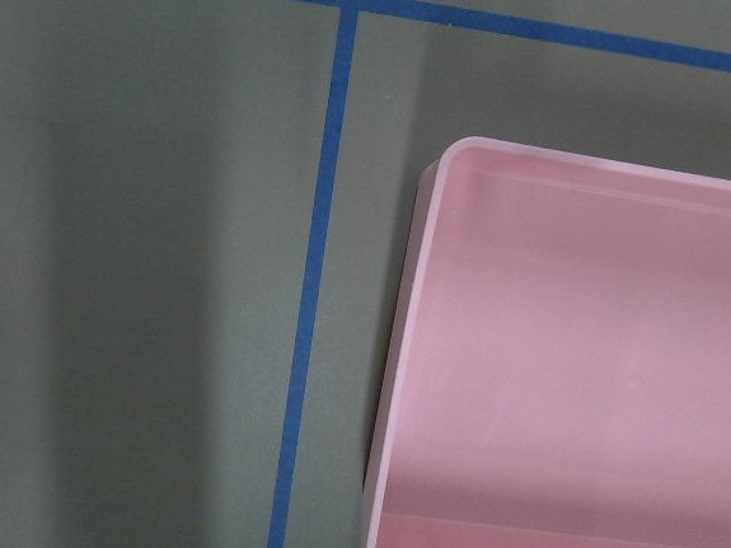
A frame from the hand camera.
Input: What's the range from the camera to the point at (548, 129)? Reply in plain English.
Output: Measured from the camera, the point at (548, 129) is 33.8 centimeters away.
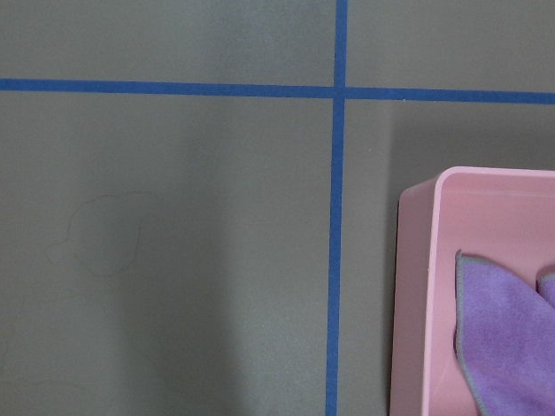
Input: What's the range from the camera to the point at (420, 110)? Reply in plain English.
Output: Measured from the camera, the point at (420, 110) is 35.1 centimeters away.
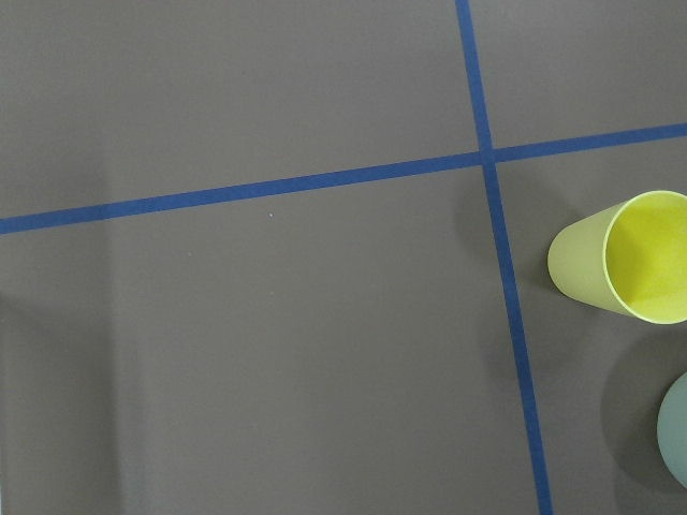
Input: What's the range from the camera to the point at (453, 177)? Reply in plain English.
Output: Measured from the camera, the point at (453, 177) is 35.8 centimeters away.
